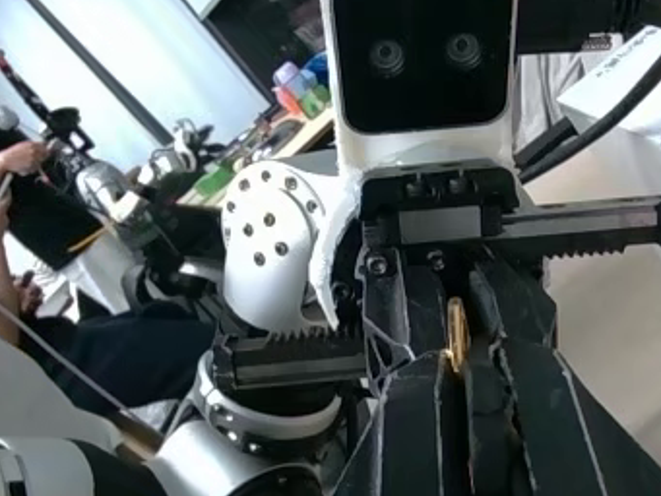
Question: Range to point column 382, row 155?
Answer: ~198mm.

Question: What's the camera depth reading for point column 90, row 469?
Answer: ~328mm.

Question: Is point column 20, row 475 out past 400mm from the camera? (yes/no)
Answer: No.

